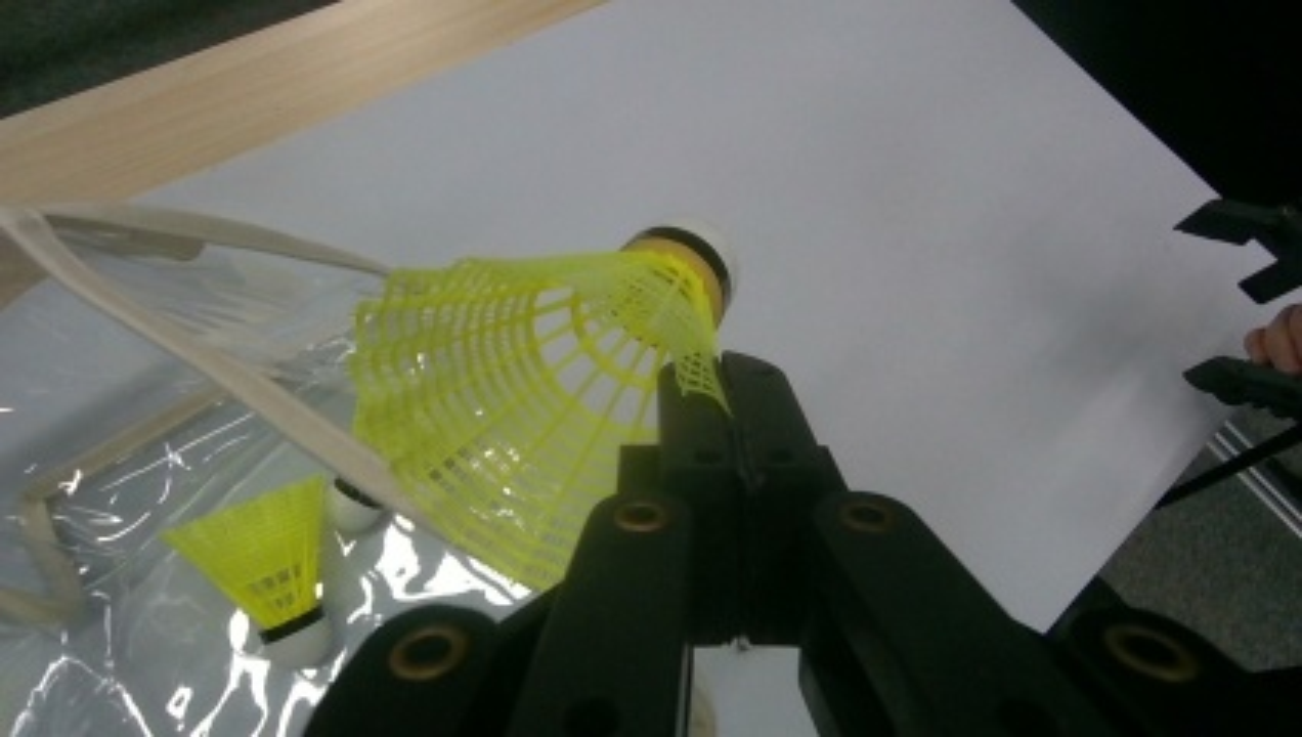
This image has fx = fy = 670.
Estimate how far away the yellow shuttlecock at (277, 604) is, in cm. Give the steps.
Physical span ~ 7.6 cm
Endpoints: (241, 505), (299, 664)
Span in the image = sqrt((299 - 241)**2 + (664 - 505)**2) = 169 px
Distance from the camera = focal length * physical span / span in the image = 670 * 7.6 / 169 = 30.1 cm
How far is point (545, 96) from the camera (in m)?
0.441
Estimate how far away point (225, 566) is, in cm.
28.1
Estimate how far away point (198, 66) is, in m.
0.423
